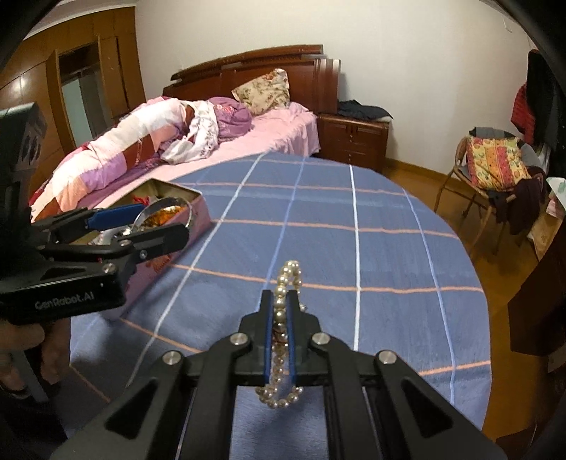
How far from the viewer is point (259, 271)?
23.1cm

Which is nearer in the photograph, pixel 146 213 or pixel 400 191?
pixel 146 213

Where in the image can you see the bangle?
(156,205)

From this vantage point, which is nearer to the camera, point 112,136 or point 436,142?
point 112,136

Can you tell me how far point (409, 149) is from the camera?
154.5 centimetres

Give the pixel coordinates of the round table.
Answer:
(354, 248)

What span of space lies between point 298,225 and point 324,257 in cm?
6.3

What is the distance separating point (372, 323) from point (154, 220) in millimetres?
285

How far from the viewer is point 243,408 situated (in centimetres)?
12.9

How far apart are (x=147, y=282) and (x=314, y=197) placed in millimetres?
258

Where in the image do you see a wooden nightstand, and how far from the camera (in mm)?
[354,138], 1376 mm

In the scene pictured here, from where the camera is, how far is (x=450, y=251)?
21.2 centimetres

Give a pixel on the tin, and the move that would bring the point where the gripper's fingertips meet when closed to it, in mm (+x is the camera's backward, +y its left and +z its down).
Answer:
[198, 216], offset (-143, 102, -70)

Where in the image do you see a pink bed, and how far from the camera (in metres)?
(248, 142), 1.031 metres

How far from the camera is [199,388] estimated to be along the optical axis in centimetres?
5.1

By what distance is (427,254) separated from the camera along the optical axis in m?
0.21

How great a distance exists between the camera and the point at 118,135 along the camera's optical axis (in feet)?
2.30

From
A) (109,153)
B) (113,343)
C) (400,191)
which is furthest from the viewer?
(109,153)

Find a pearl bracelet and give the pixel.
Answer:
(290,272)

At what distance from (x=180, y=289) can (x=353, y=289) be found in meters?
0.18

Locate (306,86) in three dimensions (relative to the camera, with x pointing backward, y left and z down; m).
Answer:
(-1.378, -0.239, -1.216)

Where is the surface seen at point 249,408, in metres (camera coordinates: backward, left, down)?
(-0.128, 0.020, 0.127)

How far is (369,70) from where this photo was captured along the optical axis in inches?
48.79
